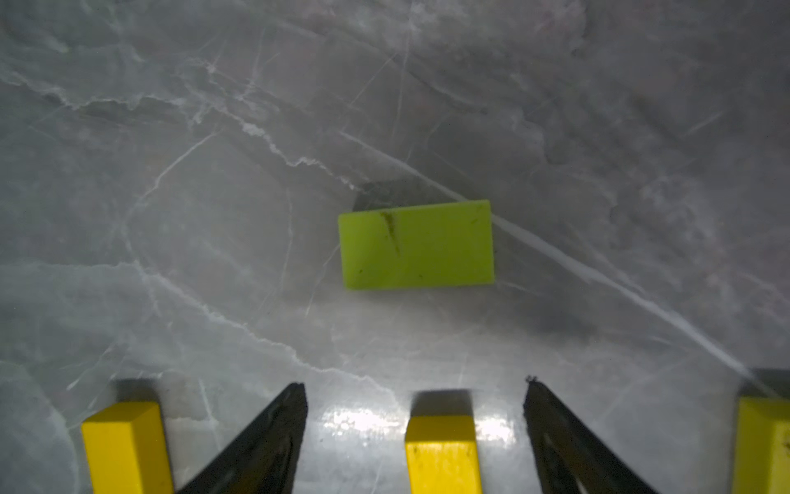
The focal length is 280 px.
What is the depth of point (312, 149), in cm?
12.7
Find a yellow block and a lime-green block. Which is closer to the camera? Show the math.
Yellow block: pixel (121, 433), depth ≈ 13.5 cm
Lime-green block: pixel (418, 245), depth ≈ 10.7 cm
Compare the depths: 10.7 < 13.5
Answer: lime-green block
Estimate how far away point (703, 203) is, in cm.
10.7
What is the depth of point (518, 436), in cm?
12.3
